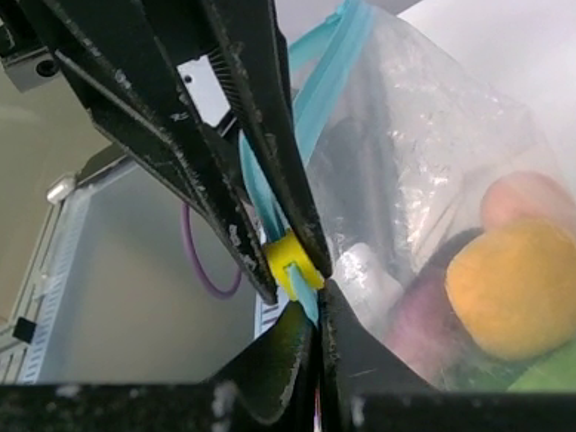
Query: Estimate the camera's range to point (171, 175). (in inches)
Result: Roughly 6.3in.
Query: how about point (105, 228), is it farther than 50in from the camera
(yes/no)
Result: no
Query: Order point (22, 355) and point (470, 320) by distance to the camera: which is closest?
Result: I'd say point (470, 320).
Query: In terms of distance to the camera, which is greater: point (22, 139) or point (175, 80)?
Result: Point (22, 139) is the farther one.
